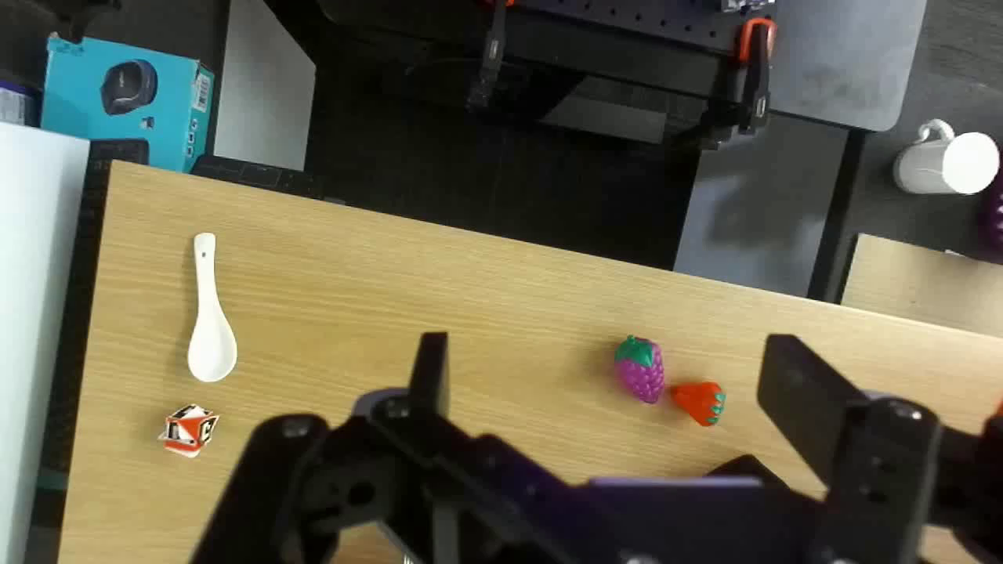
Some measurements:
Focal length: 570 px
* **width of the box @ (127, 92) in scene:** 10.3 cm
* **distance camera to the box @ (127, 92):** 64.0 cm
